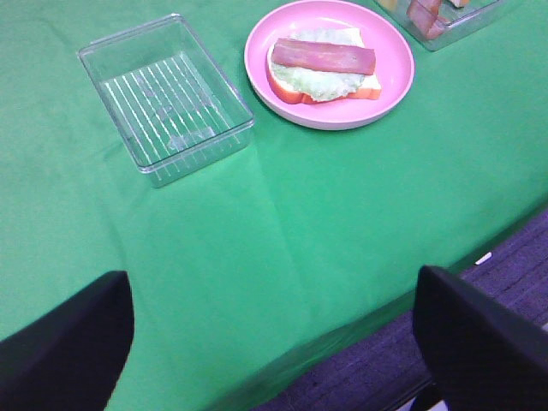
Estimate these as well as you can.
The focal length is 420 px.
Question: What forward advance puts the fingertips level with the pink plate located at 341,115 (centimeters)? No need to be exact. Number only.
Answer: 41

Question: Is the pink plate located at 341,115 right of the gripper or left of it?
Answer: right

